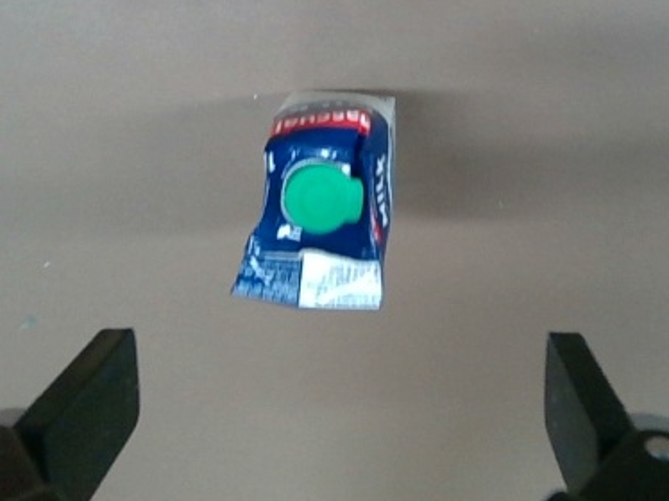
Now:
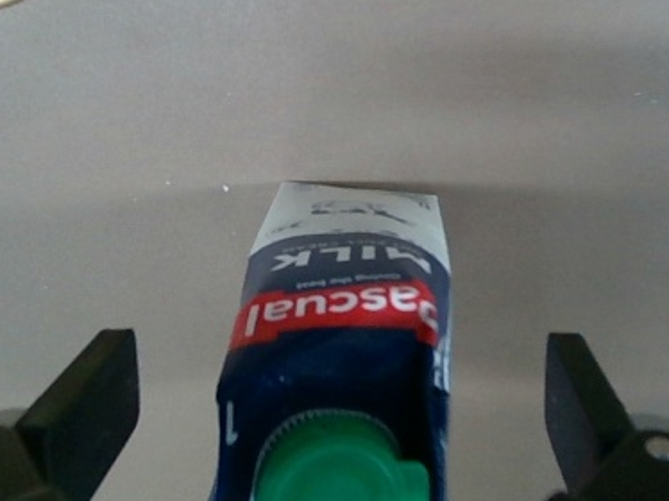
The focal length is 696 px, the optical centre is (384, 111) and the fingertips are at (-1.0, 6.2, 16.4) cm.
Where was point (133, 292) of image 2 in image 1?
[194, 167]
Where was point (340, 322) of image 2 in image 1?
[321, 125]
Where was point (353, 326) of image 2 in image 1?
[327, 127]
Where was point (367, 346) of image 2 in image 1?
[335, 137]
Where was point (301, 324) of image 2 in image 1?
[302, 127]
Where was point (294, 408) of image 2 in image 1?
[300, 159]
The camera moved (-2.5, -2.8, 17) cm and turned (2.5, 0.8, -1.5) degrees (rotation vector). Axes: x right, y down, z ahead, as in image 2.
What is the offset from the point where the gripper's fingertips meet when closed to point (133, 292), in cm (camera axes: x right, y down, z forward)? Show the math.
Match in image 1: (194, 167)
Lens distortion: small
With the camera's turn undone = (194, 167) rotated by (-2.5, -0.8, 1.5) degrees = (181, 193)
Parallax in y = 193 - 292 = -99 px
Pixels from centre = 193 - 111 = 82 px
Depth = (focal length × move down - pixels from centre × move ahead) / parallax = (696 × (-2.8) - 82 × 17) / (-99) = (-1948.8 - 1394) / (-99) = -3342.8 / (-99) = 33.8 cm
Right of the camera ≈ -12.3 cm
Down from the camera ≈ 8.8 cm
Offset = (right, down, depth) - fingertips = (-12.3, 8.8, 33.8) - (-1.0, 6.2, 16.4) = (-11.3, 2.6, 17.4) cm
Between the fingers? no
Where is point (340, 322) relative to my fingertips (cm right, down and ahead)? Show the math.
Match in image 1: (321, 125)
Lens distortion: small
With the camera's turn undone = (321, 125) rotated by (-2.5, -0.8, 1.5) degrees = (310, 154)
Parallax in y = 154 - 322 = -168 px
Pixels from centre = 154 - 111 = 43 px
Depth = (focal length × move down - pixels from centre × move ahead) / parallax = (696 × (-2.8) - 43 × 17) / (-168) = (-1948.8 - 731) / (-168) = -2679.8 / (-168) = 16.0 cm
Right of the camera = (x - centre x) × depth / focal length = (340 - 384) × 16.0 / 696 = -1.0 cm
Down from the camera = (y - centre y) × depth / focal length = (322 - 111) × 16.0 / 696 = 4.9 cm
Offset = (right, down, depth) - fingertips = (-1.0, 4.9, 16.0) - (-1.0, 6.2, 16.4) = (0.0, -1.3, -0.4) cm
Between the fingers? maybe
